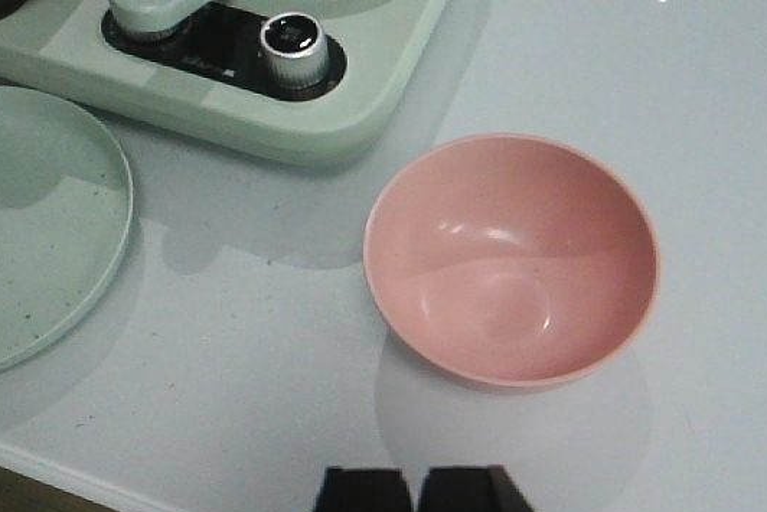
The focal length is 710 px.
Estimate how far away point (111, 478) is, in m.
0.335
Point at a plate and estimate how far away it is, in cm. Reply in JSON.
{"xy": [39, 188], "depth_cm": 39.9}
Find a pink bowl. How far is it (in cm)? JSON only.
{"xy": [513, 260], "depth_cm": 37.0}
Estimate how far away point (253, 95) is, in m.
0.360
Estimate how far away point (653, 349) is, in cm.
36.6
